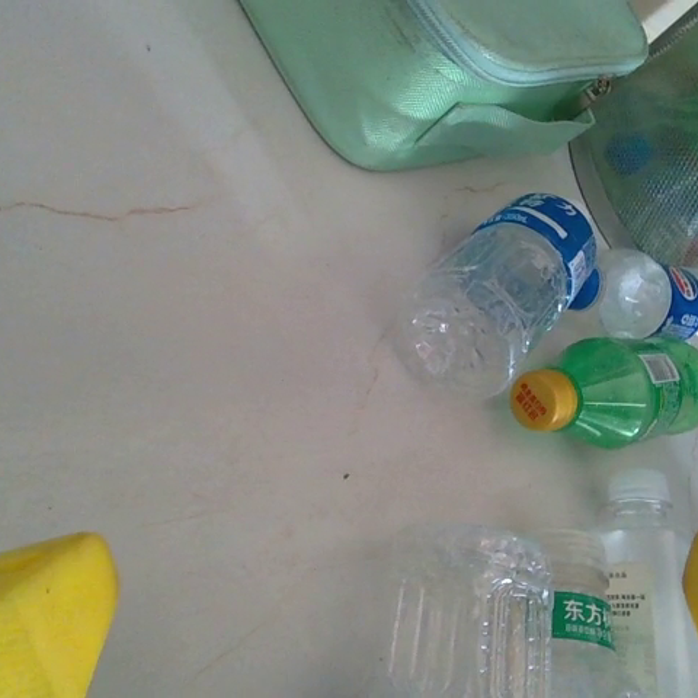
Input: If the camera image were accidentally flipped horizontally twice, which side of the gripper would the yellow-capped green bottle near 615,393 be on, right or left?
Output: Right
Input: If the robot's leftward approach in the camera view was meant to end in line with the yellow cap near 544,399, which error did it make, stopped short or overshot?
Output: Overshot
